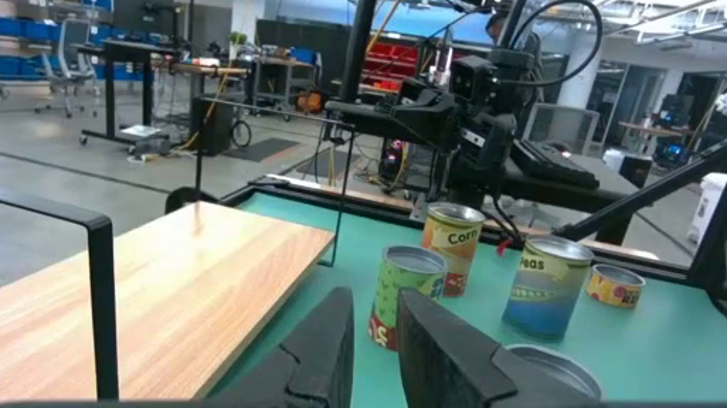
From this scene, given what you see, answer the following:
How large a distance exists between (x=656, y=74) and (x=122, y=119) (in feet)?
17.385

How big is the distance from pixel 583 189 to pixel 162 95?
5.061 meters

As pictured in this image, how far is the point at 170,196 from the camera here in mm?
673

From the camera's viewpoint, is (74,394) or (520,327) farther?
(520,327)

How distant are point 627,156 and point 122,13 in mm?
4097

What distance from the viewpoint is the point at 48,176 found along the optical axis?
3246 mm

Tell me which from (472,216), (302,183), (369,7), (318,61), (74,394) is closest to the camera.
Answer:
(74,394)

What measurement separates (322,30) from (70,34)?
285.4 cm

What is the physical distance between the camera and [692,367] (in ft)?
1.619

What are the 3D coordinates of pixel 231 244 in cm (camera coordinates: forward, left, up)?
(49.4, 14.5, -4.5)

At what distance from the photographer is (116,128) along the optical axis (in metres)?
4.582

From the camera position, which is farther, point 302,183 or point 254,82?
point 254,82

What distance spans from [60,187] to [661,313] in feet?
11.695

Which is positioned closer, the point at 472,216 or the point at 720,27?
the point at 472,216

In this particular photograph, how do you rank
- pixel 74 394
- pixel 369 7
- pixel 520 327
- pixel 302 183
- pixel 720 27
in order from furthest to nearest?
pixel 720 27 > pixel 369 7 > pixel 302 183 > pixel 520 327 > pixel 74 394

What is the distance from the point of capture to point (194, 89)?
4914 mm

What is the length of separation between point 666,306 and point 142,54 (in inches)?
182.82

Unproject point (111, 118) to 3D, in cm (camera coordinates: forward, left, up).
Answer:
(442.8, 250.7, 85.2)

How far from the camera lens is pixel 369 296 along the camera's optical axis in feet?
1.722

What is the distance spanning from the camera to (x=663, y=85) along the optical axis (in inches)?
173.55

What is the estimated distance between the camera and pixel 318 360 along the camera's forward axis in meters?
0.067

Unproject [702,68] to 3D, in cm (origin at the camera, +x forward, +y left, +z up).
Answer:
(431.8, -301.0, 119.9)

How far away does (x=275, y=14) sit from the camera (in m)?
5.142
